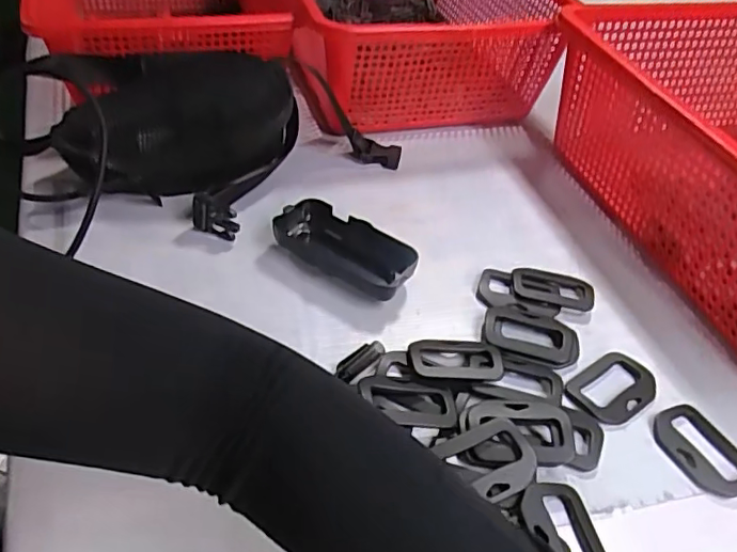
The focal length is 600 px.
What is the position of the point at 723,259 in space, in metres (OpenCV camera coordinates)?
(0.251, -0.010, 0.440)

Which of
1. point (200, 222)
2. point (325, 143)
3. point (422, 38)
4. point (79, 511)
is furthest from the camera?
point (325, 143)

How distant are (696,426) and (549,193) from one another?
253 mm

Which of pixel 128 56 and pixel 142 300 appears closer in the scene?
pixel 142 300

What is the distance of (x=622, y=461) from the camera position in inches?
14.33

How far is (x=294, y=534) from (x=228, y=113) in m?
0.348

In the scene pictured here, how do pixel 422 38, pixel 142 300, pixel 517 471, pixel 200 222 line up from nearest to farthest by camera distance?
pixel 142 300
pixel 517 471
pixel 200 222
pixel 422 38

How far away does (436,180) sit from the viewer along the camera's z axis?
1.859ft

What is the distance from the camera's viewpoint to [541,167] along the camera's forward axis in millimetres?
602

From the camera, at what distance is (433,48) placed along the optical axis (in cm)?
54.5

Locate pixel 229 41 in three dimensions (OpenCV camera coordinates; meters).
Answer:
(-0.121, -0.201, 0.532)

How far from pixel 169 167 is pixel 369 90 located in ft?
0.684

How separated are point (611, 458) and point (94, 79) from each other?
18.63 inches

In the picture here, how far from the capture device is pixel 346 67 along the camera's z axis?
1.809 feet

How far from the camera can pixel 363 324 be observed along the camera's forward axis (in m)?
0.421

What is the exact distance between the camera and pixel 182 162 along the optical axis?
1.592 feet

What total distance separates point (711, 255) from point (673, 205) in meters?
0.049

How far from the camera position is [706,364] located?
17.06 inches

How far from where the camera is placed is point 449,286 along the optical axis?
1.500ft

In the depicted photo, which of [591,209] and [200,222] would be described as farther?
[591,209]

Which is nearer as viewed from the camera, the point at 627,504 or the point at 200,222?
the point at 627,504

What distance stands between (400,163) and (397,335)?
22.0 centimetres

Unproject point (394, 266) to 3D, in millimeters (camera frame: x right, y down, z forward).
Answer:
(18, -6, 447)
